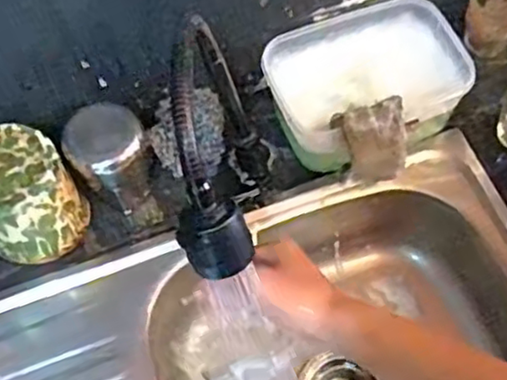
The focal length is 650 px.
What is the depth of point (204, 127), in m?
0.66
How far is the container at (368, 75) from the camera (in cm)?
70.4
